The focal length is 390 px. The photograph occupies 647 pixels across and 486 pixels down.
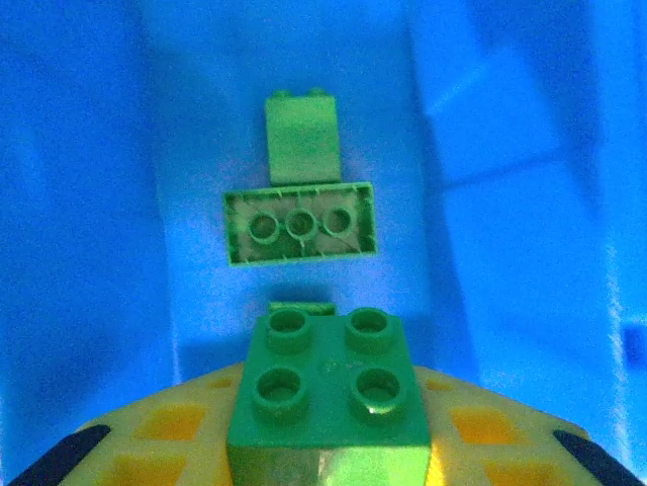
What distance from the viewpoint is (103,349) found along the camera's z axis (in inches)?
4.79

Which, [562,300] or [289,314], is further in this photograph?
[562,300]

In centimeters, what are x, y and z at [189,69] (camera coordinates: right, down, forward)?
(-6.2, -8.0, 18.1)

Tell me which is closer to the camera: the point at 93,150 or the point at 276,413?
the point at 276,413

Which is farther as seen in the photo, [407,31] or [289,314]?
[407,31]

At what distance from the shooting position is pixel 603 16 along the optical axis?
0.09 m

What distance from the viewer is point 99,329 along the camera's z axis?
12.1cm

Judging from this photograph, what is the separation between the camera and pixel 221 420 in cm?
6.7

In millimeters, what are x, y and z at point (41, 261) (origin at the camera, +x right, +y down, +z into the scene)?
(-70, 5, 97)

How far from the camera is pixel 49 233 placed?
101mm

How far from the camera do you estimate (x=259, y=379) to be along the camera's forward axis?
0.224ft

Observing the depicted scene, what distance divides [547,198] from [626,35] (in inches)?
1.63

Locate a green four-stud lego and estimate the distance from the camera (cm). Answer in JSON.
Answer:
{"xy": [329, 390], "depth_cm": 6.8}

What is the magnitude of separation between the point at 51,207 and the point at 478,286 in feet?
0.47

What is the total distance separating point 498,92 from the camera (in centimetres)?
13.1

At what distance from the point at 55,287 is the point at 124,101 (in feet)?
0.28

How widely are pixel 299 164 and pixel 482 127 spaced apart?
0.246 feet

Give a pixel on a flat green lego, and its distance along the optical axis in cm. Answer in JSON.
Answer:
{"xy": [300, 223], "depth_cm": 17.0}

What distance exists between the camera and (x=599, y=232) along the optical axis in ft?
0.31
